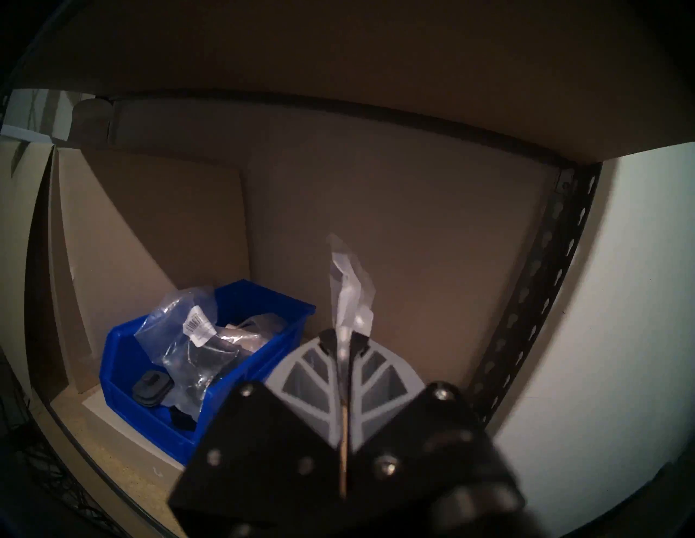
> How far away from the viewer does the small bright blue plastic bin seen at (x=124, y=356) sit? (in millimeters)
Approximately 180 mm.
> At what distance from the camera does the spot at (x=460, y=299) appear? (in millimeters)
Depth: 358 mm.
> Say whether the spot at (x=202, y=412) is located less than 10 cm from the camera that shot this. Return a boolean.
False
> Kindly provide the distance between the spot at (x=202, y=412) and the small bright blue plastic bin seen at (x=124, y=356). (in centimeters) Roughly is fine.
I get 9 cm.
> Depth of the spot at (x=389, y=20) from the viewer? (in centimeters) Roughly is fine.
It's roughly 13 cm from the lens.
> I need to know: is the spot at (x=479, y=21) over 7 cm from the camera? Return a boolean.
True
